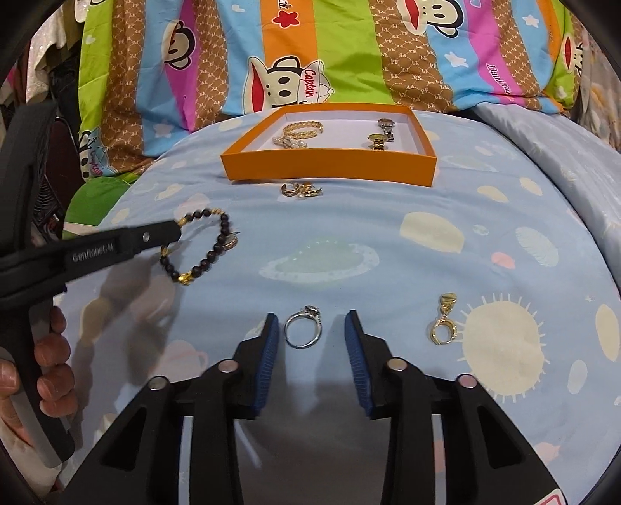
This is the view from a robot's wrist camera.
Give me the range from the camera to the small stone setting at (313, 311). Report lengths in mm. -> Looks like 132 mm.
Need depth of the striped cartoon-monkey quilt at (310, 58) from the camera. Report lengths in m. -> I'd estimate 0.417 m.
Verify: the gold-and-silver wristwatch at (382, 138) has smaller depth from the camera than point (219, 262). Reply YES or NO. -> NO
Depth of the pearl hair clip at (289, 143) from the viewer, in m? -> It's roughly 0.267 m from the lens.
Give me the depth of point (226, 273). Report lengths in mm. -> Looks like 161 mm.
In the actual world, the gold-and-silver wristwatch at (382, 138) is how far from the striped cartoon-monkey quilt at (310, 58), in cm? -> They're about 38.8 cm apart.
